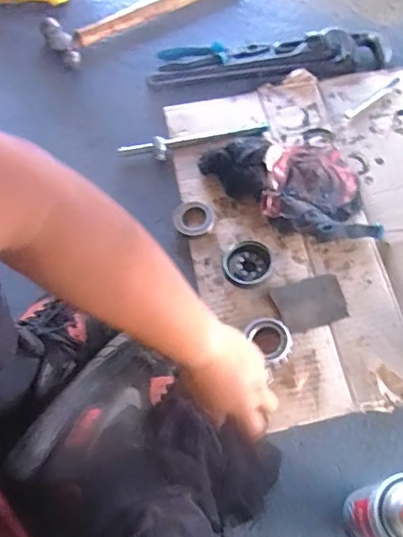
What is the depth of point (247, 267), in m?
0.680
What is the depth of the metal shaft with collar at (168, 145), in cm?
81.5
